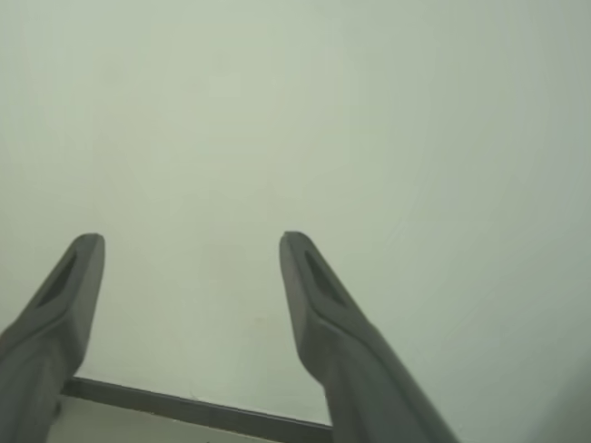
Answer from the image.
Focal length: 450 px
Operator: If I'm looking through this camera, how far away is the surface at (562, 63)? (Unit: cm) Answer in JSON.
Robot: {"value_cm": 44.1}
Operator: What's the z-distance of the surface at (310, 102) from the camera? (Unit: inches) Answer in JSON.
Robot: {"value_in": 19.9}
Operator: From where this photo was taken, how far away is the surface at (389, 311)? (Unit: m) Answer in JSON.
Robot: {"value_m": 0.580}
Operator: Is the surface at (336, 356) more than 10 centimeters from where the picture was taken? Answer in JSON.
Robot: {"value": false}
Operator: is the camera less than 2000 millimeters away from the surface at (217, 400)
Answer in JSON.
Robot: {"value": true}
